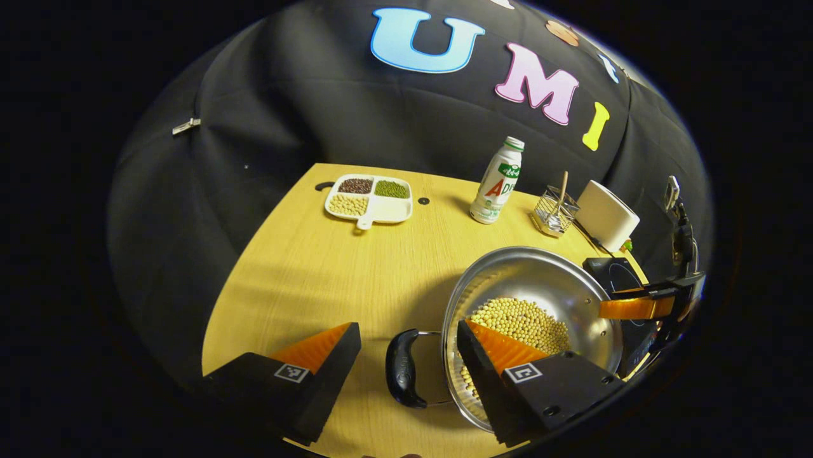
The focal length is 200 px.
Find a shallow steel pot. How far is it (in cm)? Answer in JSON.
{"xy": [532, 318], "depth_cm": 22.7}
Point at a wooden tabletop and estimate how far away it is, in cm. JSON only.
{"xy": [330, 267], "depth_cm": 24.9}
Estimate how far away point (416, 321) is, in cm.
21.1
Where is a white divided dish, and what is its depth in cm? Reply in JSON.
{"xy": [369, 198], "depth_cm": 36.1}
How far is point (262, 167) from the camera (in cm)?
47.7
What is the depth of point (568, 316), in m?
0.215
